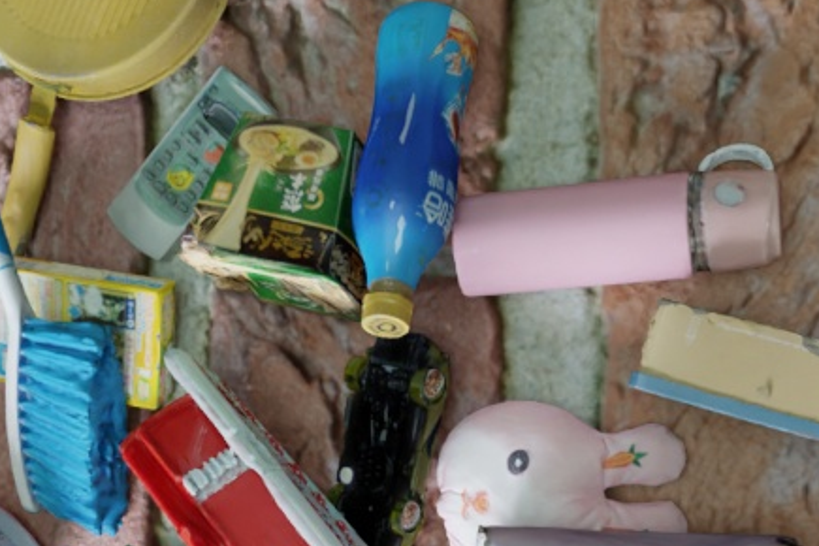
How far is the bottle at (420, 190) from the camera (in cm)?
108.1
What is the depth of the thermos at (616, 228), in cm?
108.1
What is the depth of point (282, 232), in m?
1.075
